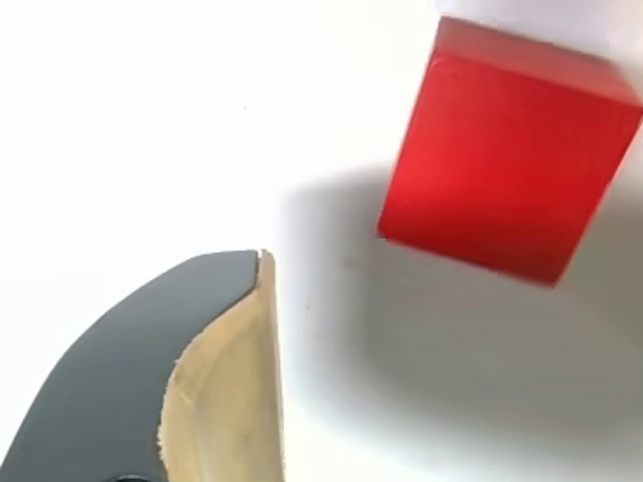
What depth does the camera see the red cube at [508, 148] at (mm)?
about 131 mm
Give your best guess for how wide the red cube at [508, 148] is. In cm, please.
about 4.0 cm
